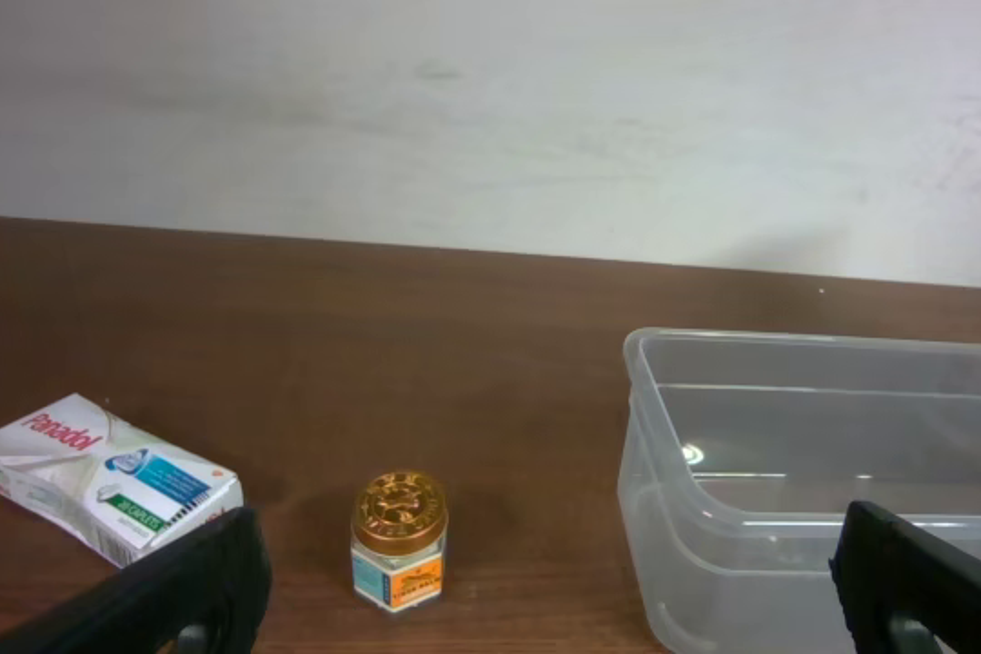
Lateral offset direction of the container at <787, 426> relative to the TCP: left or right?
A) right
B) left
A
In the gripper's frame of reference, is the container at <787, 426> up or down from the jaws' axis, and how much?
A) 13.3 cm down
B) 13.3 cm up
A
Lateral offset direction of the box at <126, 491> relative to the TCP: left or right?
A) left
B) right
A
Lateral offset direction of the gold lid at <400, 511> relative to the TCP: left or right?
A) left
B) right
A
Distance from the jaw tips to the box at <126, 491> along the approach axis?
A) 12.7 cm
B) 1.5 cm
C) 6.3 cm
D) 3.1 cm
A
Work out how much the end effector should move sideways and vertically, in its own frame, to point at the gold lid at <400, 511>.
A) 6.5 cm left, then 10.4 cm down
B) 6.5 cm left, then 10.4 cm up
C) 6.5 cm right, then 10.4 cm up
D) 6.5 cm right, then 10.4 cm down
A
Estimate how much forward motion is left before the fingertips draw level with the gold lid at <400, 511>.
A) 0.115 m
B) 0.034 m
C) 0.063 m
A
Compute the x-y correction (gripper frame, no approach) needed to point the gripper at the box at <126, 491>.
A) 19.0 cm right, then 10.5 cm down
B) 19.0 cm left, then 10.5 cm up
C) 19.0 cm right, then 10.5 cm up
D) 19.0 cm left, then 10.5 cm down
D
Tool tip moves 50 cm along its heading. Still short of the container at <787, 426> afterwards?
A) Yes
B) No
B
